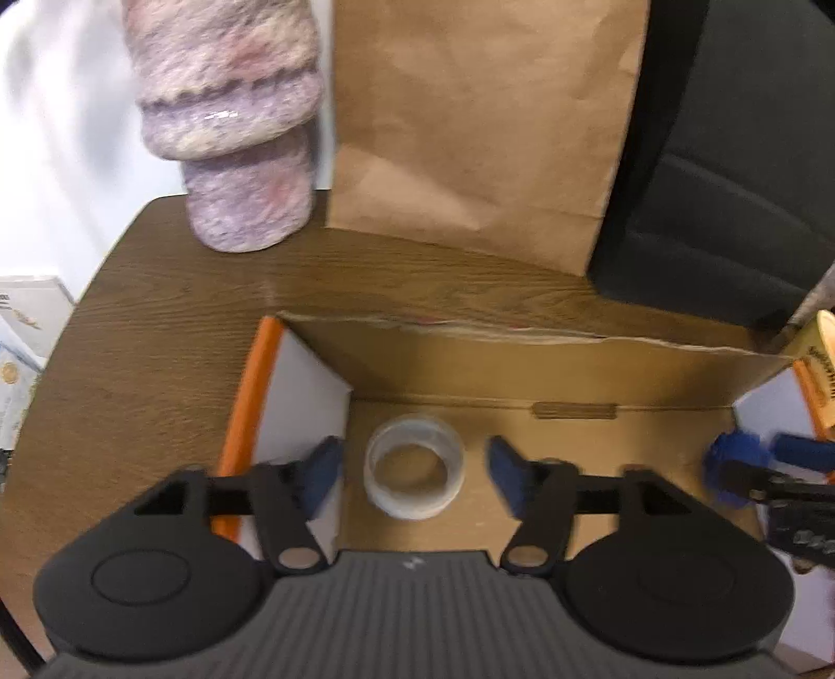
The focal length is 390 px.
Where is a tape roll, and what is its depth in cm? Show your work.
Location: (410, 430)
Opposite edges: (364, 467), (463, 467)
Size in pixels = 463 - 364 = 99 px
Actual size: about 4.4 cm
Depth = focal length * actual size / size in pixels = 390 * 4.4 / 99 = 17.3 cm
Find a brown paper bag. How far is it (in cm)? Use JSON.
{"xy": [482, 118], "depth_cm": 22.7}
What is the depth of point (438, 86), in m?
0.217
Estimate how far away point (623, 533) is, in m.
0.060
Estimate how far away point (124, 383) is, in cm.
18.5
